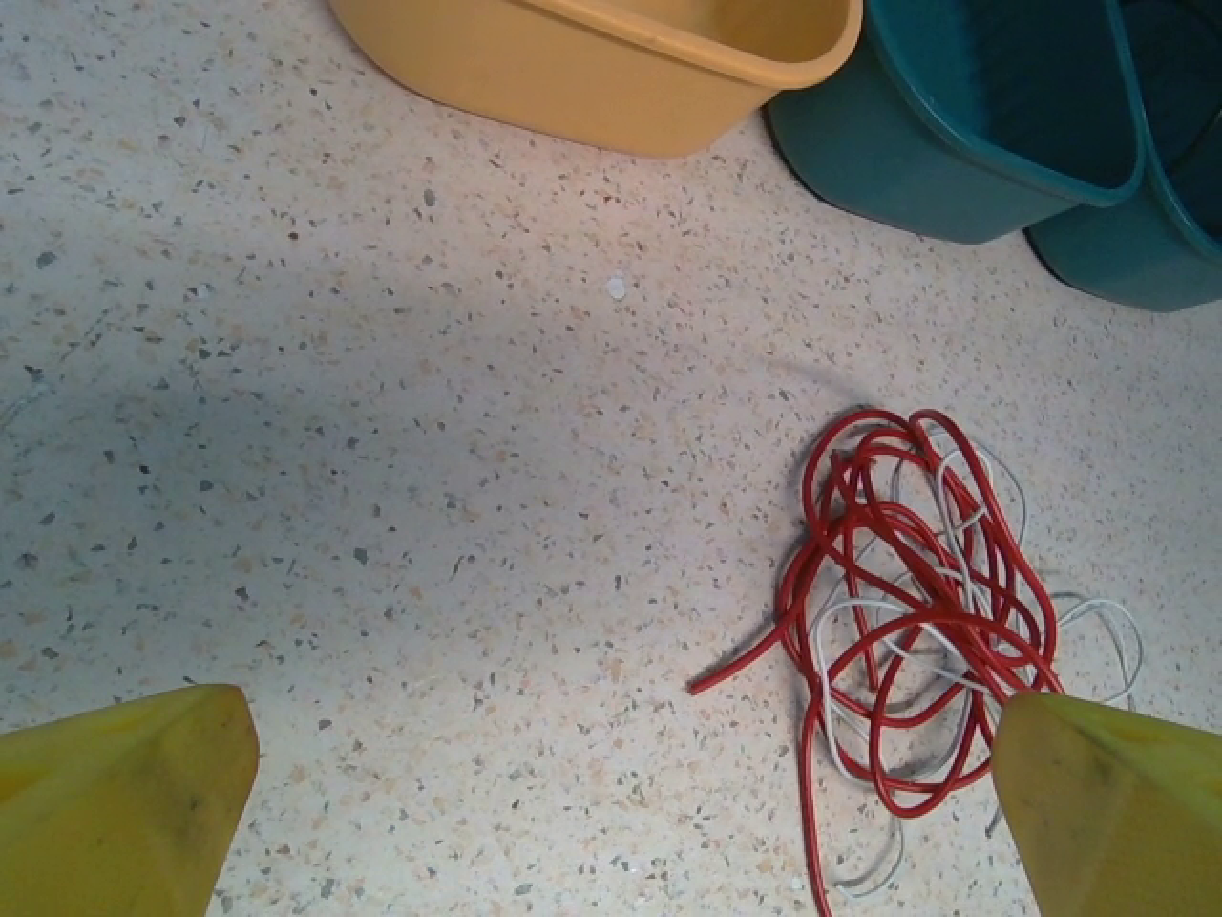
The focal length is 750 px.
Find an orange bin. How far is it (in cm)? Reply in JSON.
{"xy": [646, 77], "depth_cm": 20.2}
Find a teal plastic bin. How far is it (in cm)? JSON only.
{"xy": [1033, 86], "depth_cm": 34.4}
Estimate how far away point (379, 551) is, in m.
0.187
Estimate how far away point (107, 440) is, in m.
0.164
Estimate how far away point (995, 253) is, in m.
0.356
